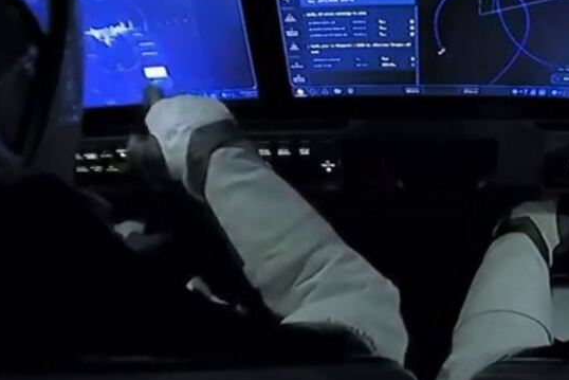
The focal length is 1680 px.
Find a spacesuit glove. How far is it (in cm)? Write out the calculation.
Position in the image: (191, 137)
Edges: (182, 95), (202, 198)
Apparent size = √((202 − 182)² + (198 − 95)²) = 105 px
Real size ≈ 15.1 cm
Distance from the camera = focal length × real size / apparent size = 1680 × 15.1 / 105 = 241.6 cm
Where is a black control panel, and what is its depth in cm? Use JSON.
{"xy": [510, 158], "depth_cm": 261.1}
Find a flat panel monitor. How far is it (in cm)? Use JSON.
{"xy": [443, 12], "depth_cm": 253.3}
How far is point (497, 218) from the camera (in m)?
2.662
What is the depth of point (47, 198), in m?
1.921
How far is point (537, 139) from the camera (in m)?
2.590
